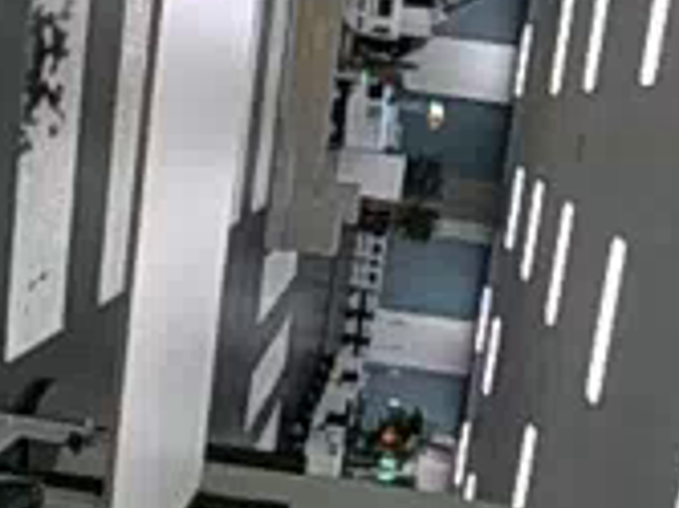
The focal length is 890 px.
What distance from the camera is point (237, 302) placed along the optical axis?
5964mm

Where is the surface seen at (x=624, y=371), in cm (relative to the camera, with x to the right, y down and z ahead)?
(188.1, 77.6, 577.0)

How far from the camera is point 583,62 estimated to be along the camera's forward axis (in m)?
8.431

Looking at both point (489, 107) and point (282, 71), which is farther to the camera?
point (489, 107)

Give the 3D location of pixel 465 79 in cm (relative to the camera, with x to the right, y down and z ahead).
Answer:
(155.6, -215.0, 1072.0)

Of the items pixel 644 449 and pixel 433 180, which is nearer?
pixel 644 449

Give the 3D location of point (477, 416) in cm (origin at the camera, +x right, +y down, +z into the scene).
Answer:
(176.1, 205.4, 1117.3)

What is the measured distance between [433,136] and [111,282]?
7.872 m

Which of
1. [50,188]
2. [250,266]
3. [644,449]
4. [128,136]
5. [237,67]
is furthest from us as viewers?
[250,266]

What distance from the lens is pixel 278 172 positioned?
6827 millimetres

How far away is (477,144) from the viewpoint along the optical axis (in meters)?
10.811

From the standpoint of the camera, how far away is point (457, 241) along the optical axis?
11108mm

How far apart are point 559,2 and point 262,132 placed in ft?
16.736

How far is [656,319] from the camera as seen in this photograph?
522.8 centimetres

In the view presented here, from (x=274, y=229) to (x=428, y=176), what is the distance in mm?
4428

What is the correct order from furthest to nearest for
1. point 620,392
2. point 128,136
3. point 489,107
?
point 489,107
point 620,392
point 128,136

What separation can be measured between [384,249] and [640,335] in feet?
19.315

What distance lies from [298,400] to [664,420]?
5.503m

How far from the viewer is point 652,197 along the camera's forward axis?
18.561ft

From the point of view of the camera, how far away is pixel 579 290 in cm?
725.0

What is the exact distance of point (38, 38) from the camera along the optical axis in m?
2.480

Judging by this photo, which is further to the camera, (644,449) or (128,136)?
(644,449)

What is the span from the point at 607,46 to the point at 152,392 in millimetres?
6944
